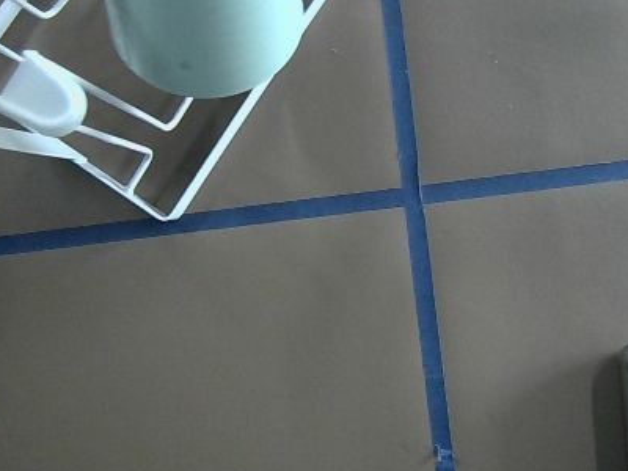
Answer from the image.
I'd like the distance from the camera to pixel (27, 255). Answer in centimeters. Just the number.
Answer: 38.8
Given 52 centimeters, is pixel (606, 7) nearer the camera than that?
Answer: yes
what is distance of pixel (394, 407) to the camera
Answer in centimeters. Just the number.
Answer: 37.0
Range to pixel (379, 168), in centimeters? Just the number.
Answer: 36.7
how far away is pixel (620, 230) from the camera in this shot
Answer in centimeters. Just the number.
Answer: 35.4
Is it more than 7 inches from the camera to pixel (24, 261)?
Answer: yes
